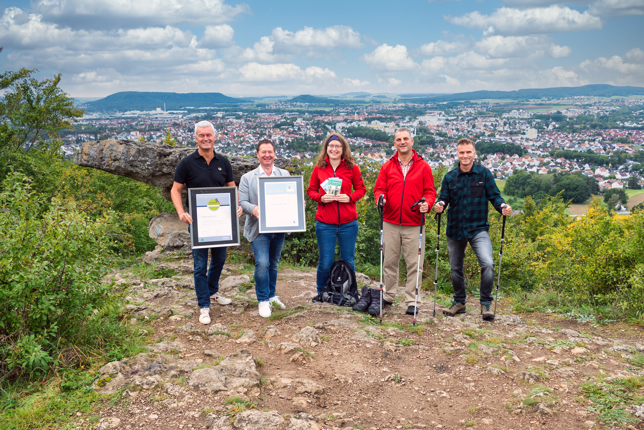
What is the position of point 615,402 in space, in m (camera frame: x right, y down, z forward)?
(2.47, 1.57, 3.22)

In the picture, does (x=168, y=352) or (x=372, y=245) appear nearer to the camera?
(x=168, y=352)

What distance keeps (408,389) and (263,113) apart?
6869 centimetres

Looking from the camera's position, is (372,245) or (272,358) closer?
(272,358)

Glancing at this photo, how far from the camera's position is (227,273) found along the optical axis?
323 inches

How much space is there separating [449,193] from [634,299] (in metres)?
2.90

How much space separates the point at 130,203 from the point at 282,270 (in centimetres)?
1815

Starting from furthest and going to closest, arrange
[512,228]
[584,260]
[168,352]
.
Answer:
[512,228]
[584,260]
[168,352]

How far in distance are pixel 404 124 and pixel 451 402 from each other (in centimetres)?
6679

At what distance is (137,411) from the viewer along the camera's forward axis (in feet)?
9.99

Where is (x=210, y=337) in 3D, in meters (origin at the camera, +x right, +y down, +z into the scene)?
(-1.34, 1.47, 4.61)

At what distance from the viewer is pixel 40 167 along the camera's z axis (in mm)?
21391

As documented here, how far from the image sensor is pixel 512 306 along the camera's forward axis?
21.3 ft

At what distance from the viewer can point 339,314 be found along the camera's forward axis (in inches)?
210

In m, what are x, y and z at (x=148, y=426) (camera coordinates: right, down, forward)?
(-1.31, 1.59, 2.90)

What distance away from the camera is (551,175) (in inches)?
2047

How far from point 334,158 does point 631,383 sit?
12.7 feet

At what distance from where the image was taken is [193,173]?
488cm

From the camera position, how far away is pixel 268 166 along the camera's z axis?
518 centimetres

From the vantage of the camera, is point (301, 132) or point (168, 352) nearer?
point (168, 352)

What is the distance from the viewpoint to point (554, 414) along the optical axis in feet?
10.3

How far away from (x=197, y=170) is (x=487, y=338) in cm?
415

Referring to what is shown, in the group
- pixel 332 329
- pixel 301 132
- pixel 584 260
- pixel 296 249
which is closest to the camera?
pixel 332 329
